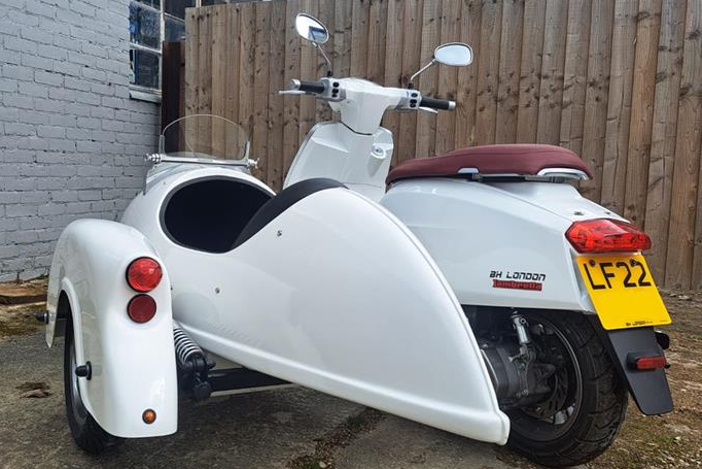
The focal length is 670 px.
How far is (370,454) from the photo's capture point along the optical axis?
244cm

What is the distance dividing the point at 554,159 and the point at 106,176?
4.93m

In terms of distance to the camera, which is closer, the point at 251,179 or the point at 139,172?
the point at 251,179

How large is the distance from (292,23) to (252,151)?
3.80 ft

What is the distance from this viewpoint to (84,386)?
6.91ft

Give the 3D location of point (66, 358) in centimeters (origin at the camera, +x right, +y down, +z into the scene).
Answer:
(-112, 49, 260)

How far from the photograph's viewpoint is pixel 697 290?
15.1 ft

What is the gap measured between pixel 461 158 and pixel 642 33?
9.89ft

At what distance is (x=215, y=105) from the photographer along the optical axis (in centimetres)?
619

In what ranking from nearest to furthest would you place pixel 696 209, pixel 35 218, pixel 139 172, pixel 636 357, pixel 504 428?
pixel 504 428 → pixel 636 357 → pixel 696 209 → pixel 35 218 → pixel 139 172

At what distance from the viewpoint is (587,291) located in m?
2.05

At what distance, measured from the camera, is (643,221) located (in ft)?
15.5

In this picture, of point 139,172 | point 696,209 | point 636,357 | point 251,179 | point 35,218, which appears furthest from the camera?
point 139,172

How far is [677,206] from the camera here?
4624 millimetres

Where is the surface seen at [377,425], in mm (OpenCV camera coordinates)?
(107, 781, 2713)

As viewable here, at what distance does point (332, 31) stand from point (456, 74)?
1.17m

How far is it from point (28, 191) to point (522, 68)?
4.07 metres

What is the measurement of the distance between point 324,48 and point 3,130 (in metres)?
2.68

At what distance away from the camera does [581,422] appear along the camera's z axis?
218 cm

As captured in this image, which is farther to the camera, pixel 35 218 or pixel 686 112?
pixel 35 218

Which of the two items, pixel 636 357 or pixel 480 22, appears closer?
pixel 636 357

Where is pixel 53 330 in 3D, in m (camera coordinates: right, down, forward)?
(-1.24, 0.40, 2.75)

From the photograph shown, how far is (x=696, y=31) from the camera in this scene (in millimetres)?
4555
